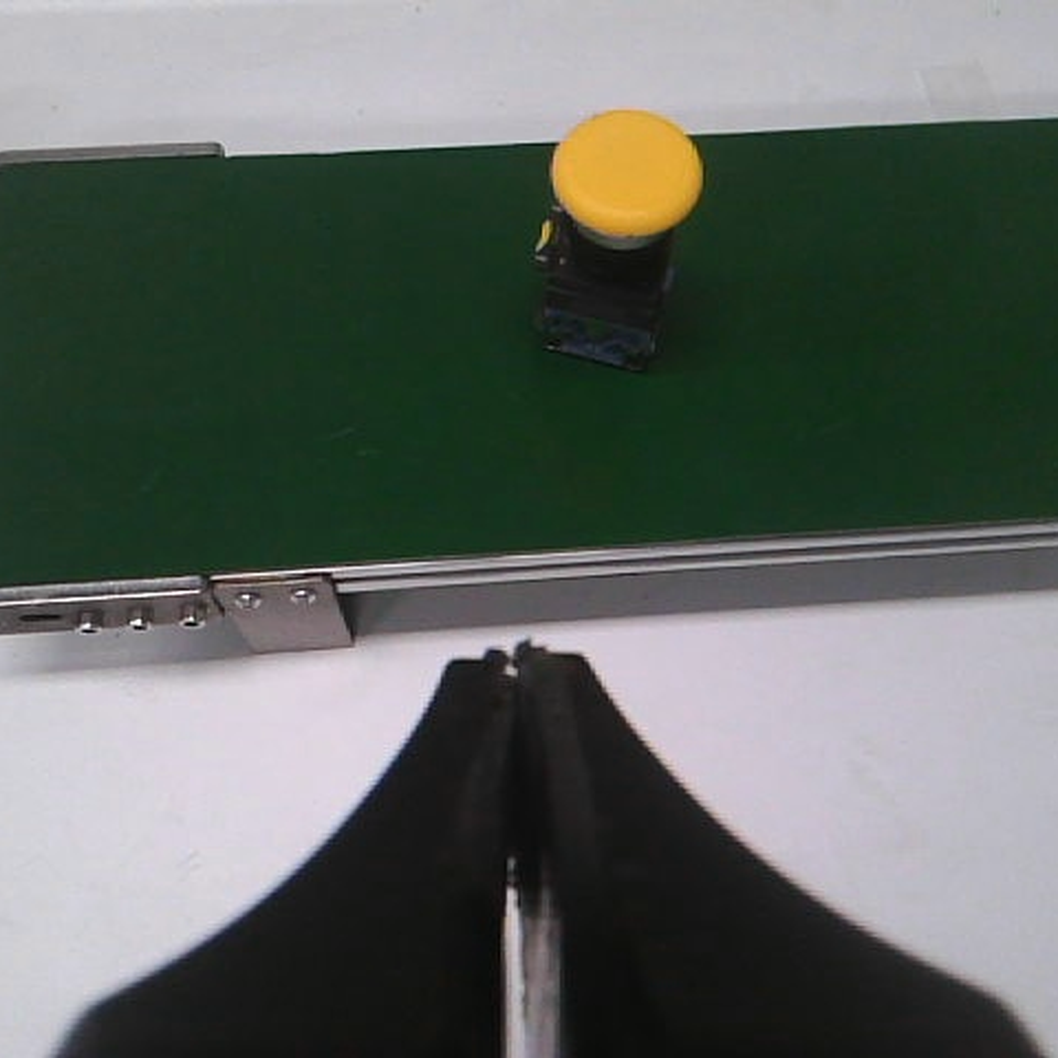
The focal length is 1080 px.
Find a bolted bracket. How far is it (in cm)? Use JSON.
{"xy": [278, 611], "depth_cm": 32.7}
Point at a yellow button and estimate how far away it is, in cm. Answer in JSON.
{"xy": [627, 170], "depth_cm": 27.4}
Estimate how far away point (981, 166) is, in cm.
37.1
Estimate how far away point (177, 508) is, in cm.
31.3
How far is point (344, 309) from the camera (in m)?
0.343
